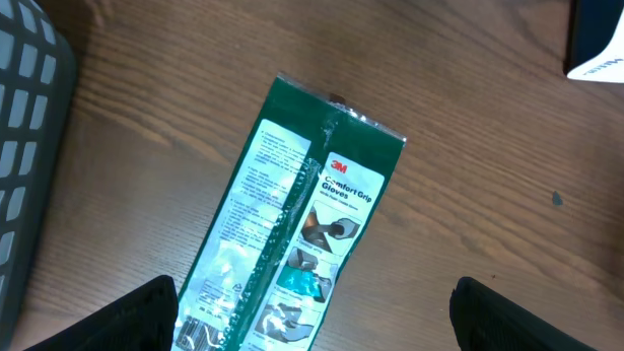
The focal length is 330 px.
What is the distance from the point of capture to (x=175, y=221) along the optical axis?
0.313 m

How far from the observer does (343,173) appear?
309 millimetres

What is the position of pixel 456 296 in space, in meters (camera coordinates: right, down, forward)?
(0.041, 0.035, 0.094)

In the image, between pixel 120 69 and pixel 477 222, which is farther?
pixel 477 222

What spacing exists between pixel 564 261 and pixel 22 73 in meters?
0.507

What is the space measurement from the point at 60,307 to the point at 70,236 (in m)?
0.069

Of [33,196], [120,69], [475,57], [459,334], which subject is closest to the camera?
[459,334]

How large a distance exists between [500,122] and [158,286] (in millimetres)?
347

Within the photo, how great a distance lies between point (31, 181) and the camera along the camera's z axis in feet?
0.870

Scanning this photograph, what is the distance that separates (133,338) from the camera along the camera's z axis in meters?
0.078

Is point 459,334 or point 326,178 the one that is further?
point 326,178

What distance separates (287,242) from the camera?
1.000 ft

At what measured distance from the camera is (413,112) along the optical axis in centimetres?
32.5

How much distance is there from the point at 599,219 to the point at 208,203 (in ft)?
1.328

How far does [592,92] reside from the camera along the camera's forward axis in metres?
0.339

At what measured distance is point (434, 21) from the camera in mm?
324

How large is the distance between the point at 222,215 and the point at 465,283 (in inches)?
9.86

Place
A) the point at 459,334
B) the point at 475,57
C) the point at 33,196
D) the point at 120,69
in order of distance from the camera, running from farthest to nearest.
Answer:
the point at 475,57
the point at 120,69
the point at 33,196
the point at 459,334

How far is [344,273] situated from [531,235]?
200mm

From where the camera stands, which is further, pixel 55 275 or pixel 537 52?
pixel 537 52

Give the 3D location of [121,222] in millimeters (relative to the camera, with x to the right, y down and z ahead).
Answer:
(-180, 45, 309)

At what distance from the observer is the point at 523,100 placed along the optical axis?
333 mm

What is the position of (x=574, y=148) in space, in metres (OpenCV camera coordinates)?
(0.274, -0.028, 0.340)
